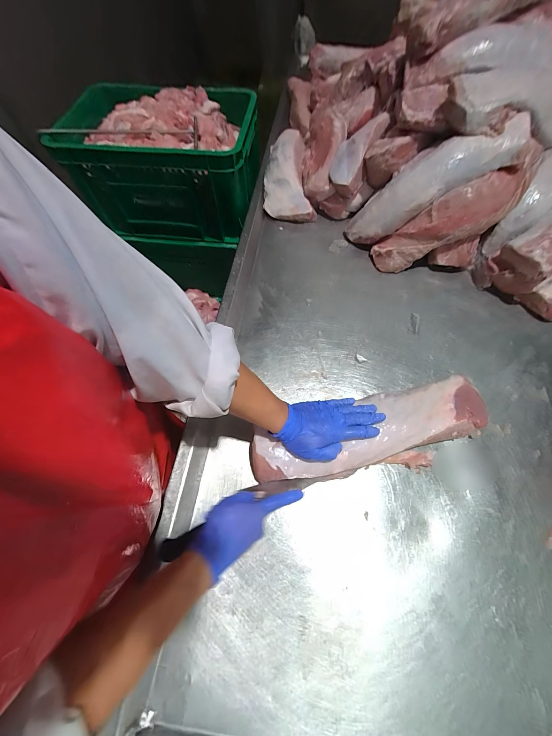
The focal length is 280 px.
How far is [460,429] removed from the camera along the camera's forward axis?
49.1cm

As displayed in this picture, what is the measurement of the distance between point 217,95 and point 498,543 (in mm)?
1249

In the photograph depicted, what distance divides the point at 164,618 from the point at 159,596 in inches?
0.77

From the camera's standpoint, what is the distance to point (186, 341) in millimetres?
319

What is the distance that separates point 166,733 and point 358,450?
43.4 cm

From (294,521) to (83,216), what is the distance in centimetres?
49.0

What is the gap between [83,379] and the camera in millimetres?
226

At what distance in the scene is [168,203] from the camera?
31.94 inches

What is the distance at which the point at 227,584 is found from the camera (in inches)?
16.54

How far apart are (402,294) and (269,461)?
0.537 m

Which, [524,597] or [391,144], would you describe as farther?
[391,144]

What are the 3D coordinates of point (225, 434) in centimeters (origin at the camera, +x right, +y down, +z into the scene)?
(-9.7, 12.7, 52.4)

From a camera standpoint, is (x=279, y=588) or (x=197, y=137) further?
(x=197, y=137)

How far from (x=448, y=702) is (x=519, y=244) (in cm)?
83.0

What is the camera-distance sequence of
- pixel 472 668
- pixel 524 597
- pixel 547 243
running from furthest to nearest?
pixel 547 243, pixel 524 597, pixel 472 668

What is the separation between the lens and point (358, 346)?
62.9 centimetres

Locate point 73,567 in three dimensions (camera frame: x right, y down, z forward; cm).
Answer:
(-14.8, 14.6, 20.2)

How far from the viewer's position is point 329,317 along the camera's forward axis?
2.170 ft

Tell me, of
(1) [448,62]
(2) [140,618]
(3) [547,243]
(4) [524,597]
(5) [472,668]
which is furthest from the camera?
(1) [448,62]

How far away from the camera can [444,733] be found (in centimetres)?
34.7

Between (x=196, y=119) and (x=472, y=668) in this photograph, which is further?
(x=196, y=119)

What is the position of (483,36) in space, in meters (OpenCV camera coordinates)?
(0.491, -0.786, 0.655)

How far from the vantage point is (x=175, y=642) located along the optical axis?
0.384 m
